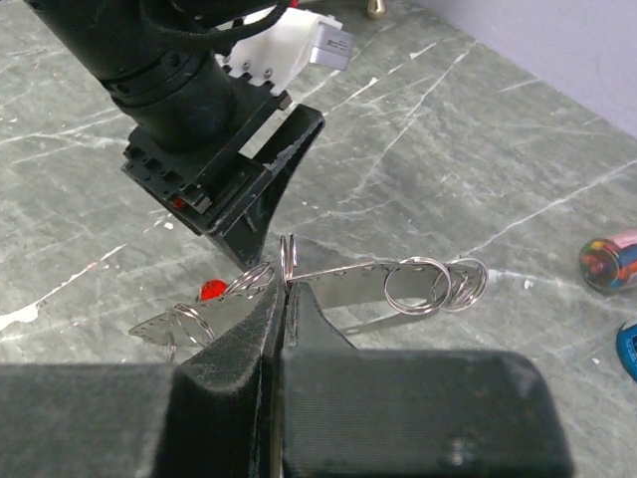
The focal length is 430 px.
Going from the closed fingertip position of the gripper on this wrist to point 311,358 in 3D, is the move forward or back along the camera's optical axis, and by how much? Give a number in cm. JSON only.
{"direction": "back", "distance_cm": 11.5}

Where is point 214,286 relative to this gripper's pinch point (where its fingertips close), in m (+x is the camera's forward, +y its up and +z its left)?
(0.197, -0.020, 0.075)

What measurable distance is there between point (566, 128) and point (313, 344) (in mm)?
505

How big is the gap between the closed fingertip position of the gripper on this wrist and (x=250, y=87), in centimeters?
15.2

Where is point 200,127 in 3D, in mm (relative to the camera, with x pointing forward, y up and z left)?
(230, 60, 63)

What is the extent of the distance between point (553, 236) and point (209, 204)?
1.074ft

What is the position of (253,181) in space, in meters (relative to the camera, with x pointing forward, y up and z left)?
(0.245, 0.033, 0.037)

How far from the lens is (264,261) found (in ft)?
1.198

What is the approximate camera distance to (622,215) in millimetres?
428

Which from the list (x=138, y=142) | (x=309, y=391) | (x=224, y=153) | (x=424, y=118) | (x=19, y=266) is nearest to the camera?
(x=309, y=391)

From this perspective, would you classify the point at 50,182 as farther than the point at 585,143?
No

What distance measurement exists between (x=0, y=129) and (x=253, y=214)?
0.311 metres

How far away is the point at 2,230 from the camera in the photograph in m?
0.355

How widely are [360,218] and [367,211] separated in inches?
0.43

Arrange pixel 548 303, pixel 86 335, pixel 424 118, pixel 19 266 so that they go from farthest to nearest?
1. pixel 424 118
2. pixel 548 303
3. pixel 19 266
4. pixel 86 335

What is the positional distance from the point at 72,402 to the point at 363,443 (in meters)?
0.021

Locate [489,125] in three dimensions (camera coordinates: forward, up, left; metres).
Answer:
(0.474, 0.123, -0.186)

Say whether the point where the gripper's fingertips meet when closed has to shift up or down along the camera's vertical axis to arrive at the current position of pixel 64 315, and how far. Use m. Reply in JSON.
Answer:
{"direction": "down", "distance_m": 0.040}

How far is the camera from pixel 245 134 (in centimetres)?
24.2

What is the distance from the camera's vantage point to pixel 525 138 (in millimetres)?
469

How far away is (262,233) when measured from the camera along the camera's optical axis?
296 mm

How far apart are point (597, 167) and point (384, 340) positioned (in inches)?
12.24

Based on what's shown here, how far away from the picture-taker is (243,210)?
0.808ft

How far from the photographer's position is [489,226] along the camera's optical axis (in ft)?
1.330

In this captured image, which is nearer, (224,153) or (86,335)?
(224,153)

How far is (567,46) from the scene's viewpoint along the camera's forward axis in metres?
0.487

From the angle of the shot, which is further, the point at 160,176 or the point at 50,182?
the point at 50,182
